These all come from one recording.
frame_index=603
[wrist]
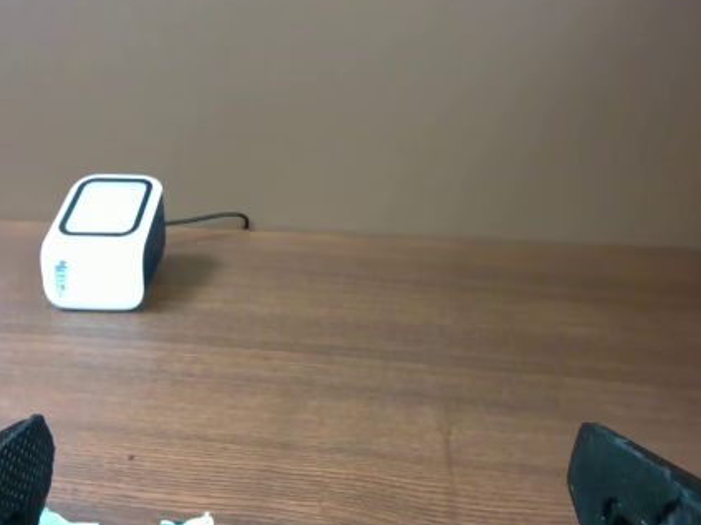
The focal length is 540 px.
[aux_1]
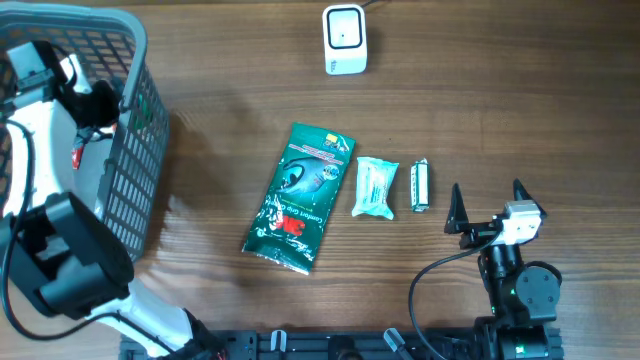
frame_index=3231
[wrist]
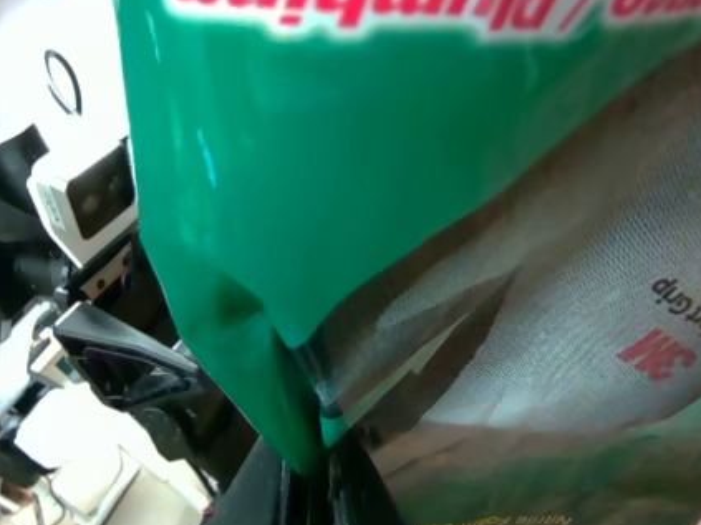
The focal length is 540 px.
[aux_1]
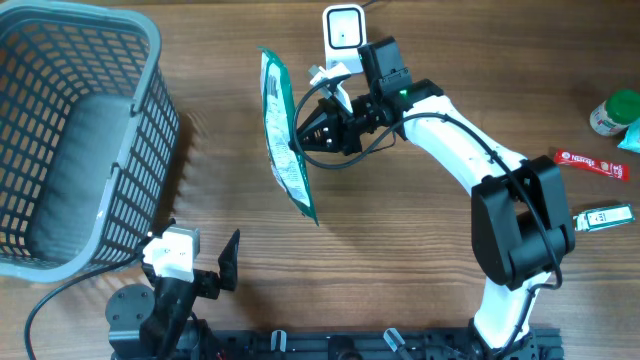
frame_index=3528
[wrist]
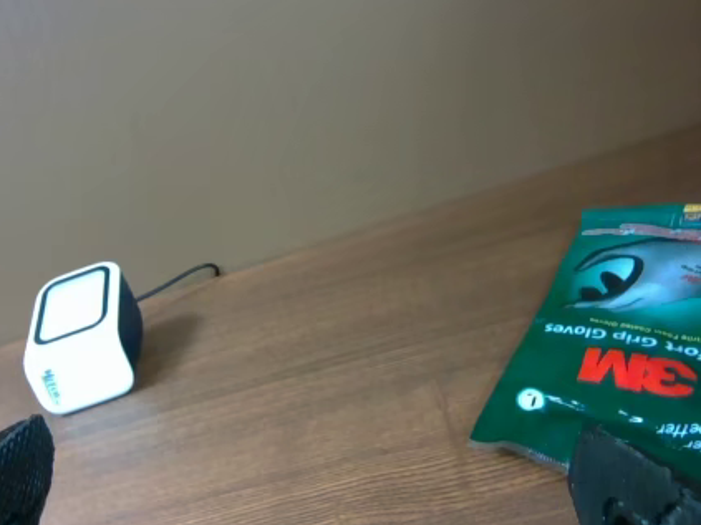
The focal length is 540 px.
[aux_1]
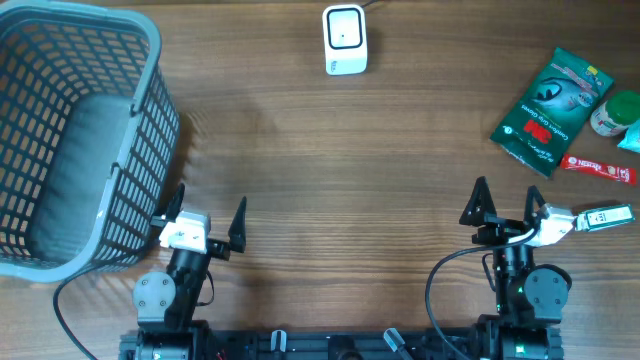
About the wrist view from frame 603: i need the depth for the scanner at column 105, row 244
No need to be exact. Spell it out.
Forty-four centimetres
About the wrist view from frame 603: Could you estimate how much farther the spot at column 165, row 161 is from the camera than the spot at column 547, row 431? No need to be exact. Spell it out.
Twenty-four centimetres
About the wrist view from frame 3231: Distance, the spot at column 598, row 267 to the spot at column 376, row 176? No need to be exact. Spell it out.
Four centimetres
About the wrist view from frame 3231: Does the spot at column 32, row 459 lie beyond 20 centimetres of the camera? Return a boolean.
True
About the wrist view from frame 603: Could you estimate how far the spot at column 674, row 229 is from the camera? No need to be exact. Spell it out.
Sixty-three centimetres
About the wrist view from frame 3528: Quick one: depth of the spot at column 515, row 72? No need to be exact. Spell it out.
Fifty-eight centimetres
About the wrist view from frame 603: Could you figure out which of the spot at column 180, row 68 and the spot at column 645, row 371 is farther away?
The spot at column 180, row 68
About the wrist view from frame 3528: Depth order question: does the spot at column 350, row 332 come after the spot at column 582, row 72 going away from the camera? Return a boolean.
False
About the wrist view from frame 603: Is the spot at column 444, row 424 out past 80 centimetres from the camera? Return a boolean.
False
